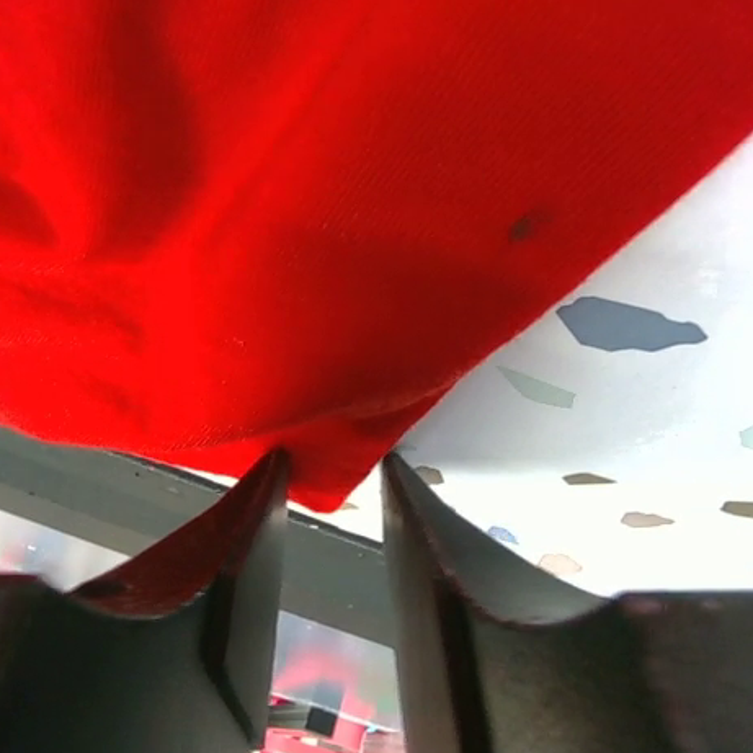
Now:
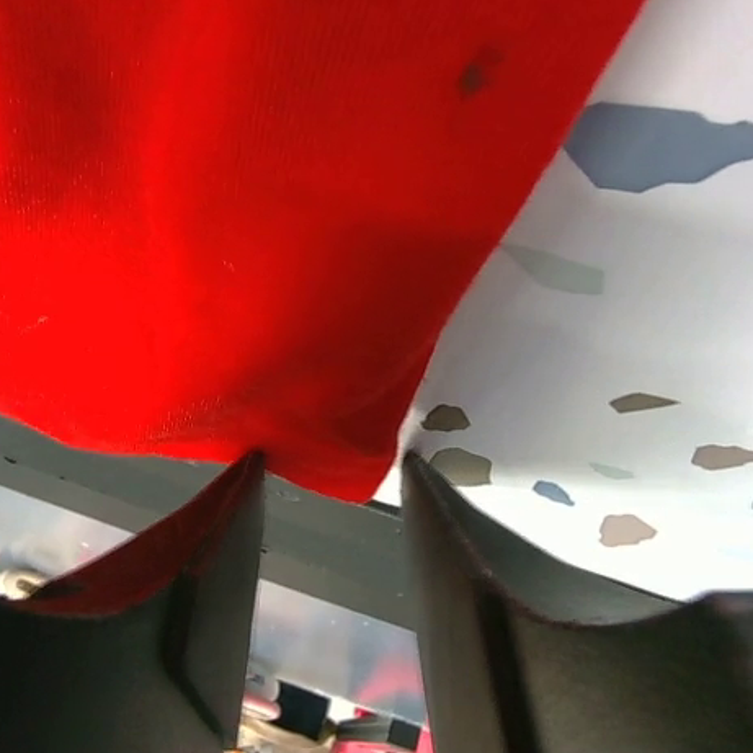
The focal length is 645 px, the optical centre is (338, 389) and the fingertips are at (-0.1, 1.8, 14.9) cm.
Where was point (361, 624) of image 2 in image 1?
[304, 627]
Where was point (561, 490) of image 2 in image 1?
[509, 534]
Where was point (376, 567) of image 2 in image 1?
[325, 579]
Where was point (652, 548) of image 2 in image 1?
[578, 577]
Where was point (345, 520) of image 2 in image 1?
[302, 537]
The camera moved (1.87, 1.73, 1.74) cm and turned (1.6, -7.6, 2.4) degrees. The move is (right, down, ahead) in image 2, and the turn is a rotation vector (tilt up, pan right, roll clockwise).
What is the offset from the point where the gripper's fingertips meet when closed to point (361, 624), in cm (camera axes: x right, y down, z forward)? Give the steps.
In image 1: (304, 627)
Lens distortion: small
Without the rotation = (304, 627) rotated by (-1.6, 7.6, -2.4) degrees = (400, 648)
Disparity in x = 400 - 361 = 39 px
Pixels from centre = 400 - 338 = 62 px
Depth = (focal length * move right - pixels from centre * move ahead) / disparity = (645 * 1.87 - 62 * 1.74) / 39 = (1206.15 - 107.88) / 39 = 1098.27 / 39 = 28.2 cm
Right of the camera = (x - centre x) * depth / focal length = (361 - 338) * 28.2 / 645 = 1.0 cm
Down from the camera = (y - centre y) * depth / focal length = (624 - 389) * 28.2 / 645 = 10.3 cm
From the fingertips = (right, down, depth) - fingertips = (1.0, 10.3, 28.2) - (-0.1, 1.8, 14.9) = (1.1, 8.5, 13.3) cm
Is that point where the fingertips would close? no
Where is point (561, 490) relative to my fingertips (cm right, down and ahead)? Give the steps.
In image 1: (509, 534)
Lens distortion: small
Without the rotation = (509, 534) rotated by (-1.6, 7.6, -2.4) degrees = (613, 551)
Disparity in y = 551 - 490 = 61 px
Pixels from centre = 551 - 389 = 162 px
Depth = (focal length * move down - pixels from centre * move ahead) / disparity = (645 * 1.73 - 162 * 1.74) / 61 = (1115.85 - 281.88) / 61 = 833.97 / 61 = 13.7 cm
Right of the camera = (x - centre x) * depth / focal length = (561 - 338) * 13.7 / 645 = 4.7 cm
Down from the camera = (y - centre y) * depth / focal length = (490 - 389) * 13.7 / 645 = 2.1 cm
From the fingertips = (right, down, depth) - fingertips = (4.7, 2.1, 13.7) - (-0.1, 1.8, 14.9) = (4.8, 0.3, -1.2) cm
Is that point where the fingertips would close? maybe
